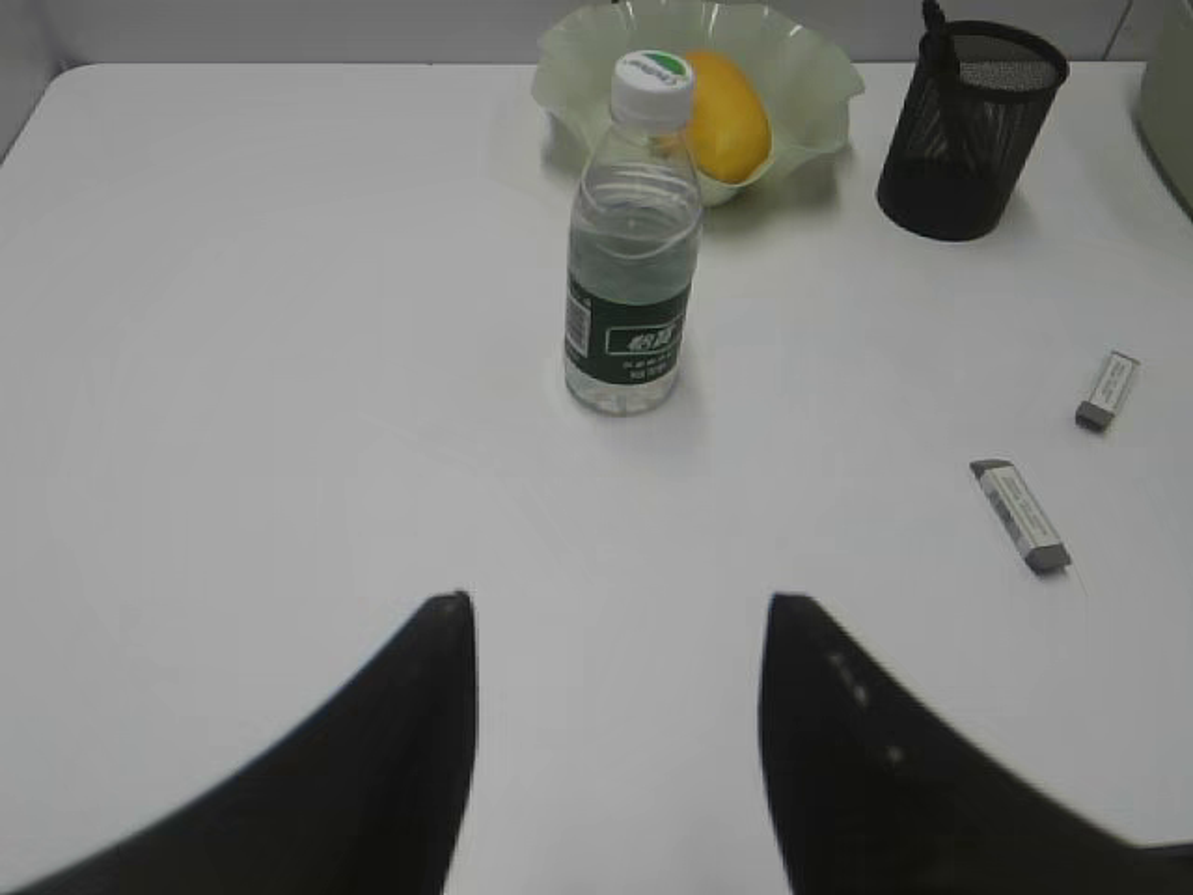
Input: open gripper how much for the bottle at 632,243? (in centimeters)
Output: 5.4 cm
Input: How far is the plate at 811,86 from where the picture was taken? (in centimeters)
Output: 60.9 cm
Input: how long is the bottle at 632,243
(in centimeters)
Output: 17.2 cm
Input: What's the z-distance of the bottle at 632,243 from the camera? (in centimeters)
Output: 38.4 cm
